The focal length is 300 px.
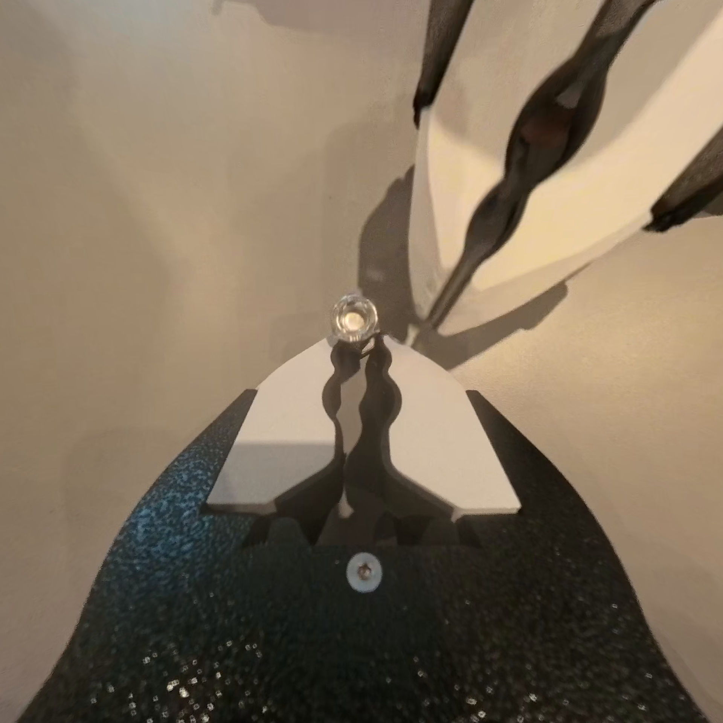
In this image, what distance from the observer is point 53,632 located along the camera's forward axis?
13.9 centimetres

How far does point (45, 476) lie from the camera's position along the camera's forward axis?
15.0 centimetres

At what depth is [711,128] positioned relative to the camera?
0.06 metres

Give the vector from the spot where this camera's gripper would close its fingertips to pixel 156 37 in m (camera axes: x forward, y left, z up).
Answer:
(0.040, 0.125, 0.188)

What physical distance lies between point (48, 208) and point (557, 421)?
29.2 cm

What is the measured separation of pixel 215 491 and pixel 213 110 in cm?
21.0

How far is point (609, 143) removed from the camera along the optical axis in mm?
68

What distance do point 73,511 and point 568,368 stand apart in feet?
0.80

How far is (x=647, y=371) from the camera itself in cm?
13.6

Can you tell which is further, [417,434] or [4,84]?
[4,84]

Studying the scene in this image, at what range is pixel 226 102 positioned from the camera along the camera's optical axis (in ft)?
0.57

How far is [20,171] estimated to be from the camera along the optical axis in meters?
0.18

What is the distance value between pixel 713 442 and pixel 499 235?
0.13 metres

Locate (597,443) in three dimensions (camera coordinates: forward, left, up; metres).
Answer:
(0.134, -0.104, -0.036)

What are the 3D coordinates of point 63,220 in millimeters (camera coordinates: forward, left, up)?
(171, 168, 80)

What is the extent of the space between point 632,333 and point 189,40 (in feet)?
0.96

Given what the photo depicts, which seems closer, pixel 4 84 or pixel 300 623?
pixel 300 623

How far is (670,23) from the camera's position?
0.06 metres

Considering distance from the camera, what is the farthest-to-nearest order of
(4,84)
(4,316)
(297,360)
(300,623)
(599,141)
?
(4,84) > (4,316) > (297,360) > (599,141) > (300,623)

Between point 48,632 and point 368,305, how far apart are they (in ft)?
0.68

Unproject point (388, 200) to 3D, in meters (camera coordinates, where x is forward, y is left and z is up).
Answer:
(0.158, -0.014, 0.084)

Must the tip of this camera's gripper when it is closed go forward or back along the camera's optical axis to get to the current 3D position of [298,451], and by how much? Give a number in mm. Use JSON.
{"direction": "back", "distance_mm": 69}

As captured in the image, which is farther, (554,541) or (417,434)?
(417,434)

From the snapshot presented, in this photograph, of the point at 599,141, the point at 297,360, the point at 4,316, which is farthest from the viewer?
the point at 4,316

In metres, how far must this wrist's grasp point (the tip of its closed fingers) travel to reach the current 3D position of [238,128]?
0.14

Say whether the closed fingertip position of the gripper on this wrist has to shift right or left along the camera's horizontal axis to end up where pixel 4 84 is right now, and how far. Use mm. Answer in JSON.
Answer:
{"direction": "left", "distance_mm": 221}

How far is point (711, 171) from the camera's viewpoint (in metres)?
0.06
